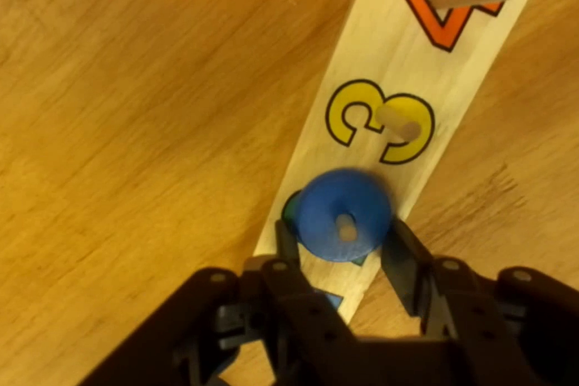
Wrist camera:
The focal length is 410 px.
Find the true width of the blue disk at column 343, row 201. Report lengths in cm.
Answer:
Approximately 4.0 cm.
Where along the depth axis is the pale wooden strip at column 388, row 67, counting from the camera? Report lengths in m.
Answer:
0.156 m, roughly.
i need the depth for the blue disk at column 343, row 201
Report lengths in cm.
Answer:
The blue disk at column 343, row 201 sits about 16.2 cm away.
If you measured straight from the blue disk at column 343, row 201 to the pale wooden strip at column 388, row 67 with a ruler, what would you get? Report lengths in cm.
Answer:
5.4 cm or so.
